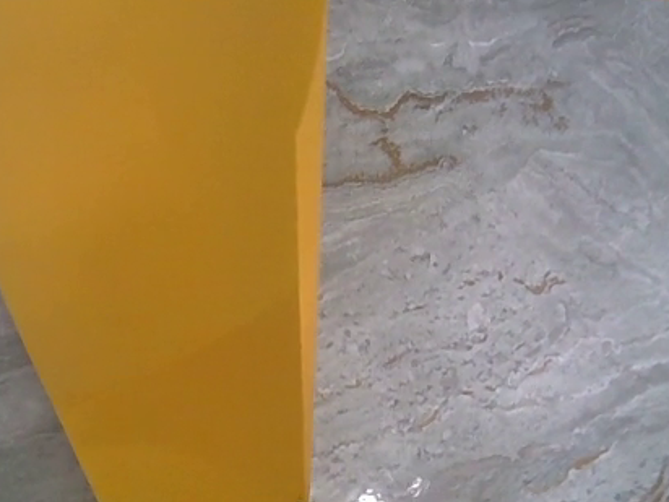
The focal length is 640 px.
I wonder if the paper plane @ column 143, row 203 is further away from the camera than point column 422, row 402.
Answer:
No.
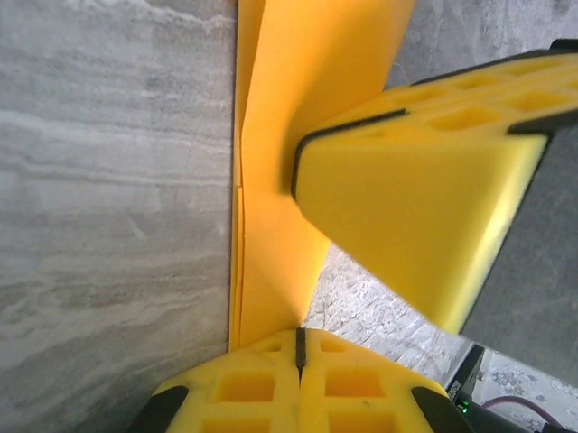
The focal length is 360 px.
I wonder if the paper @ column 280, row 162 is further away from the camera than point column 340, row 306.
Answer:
No.
